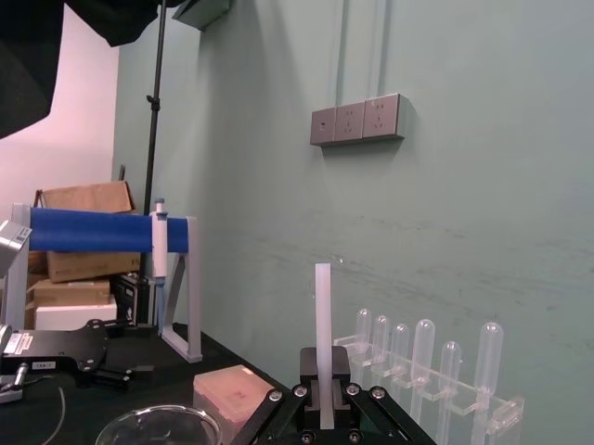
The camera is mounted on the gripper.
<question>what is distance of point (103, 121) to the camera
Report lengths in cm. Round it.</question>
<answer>242</answer>
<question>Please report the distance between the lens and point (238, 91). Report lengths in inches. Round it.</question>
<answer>51</answer>
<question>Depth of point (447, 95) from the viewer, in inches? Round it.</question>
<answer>28</answer>
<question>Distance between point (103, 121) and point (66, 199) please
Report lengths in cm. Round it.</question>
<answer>96</answer>
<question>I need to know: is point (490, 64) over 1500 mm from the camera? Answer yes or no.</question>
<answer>No</answer>
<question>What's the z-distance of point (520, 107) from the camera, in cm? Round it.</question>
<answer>62</answer>
